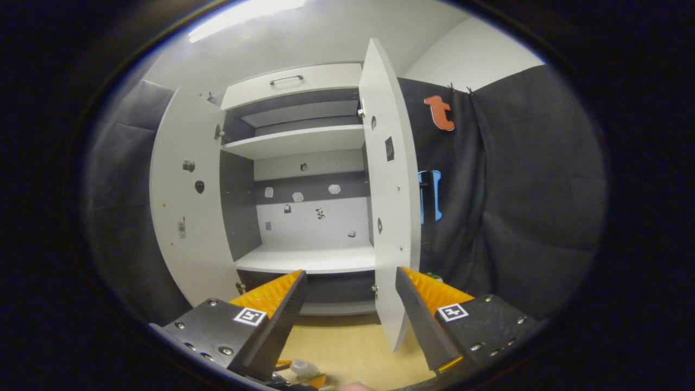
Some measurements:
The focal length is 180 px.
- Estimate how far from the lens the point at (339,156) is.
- 736mm
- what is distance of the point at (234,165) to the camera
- 517mm
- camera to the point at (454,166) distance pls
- 858mm
